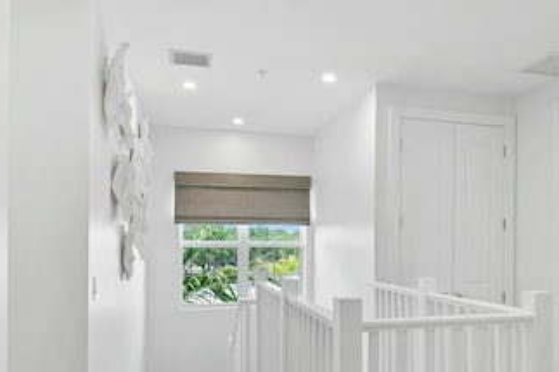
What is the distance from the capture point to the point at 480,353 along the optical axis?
1.93 metres

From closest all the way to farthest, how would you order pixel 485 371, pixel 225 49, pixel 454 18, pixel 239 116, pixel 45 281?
pixel 485 371 < pixel 45 281 < pixel 454 18 < pixel 225 49 < pixel 239 116

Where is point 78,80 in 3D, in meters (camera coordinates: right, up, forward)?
(-0.82, 0.42, 2.33)

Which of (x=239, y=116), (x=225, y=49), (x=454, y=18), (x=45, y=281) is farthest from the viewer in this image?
(x=239, y=116)

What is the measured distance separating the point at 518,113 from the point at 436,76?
2.78ft

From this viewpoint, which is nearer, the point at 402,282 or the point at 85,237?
the point at 85,237

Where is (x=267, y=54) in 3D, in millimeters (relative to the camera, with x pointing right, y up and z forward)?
(-57, 832, 3513)

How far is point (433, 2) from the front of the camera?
2.73 m

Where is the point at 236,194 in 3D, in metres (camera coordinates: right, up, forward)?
(-0.43, -0.11, 5.58)

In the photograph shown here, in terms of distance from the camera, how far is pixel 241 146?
225 inches

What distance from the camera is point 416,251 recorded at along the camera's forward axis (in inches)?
151

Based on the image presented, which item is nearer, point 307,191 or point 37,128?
point 37,128

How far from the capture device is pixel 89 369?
2257mm

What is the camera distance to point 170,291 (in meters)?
5.50

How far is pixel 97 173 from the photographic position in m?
2.52

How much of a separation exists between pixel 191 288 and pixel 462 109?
3.33 meters

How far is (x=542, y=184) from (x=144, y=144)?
3069mm

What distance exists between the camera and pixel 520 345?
75.8 inches

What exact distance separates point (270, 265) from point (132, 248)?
8.60 feet

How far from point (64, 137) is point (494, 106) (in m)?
3.18

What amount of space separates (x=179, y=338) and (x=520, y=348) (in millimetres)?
4155

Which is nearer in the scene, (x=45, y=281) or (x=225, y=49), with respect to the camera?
(x=45, y=281)

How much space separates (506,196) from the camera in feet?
13.1
